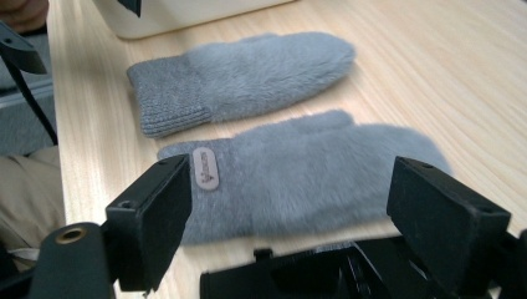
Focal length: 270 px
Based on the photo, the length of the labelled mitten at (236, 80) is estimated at 209 mm.
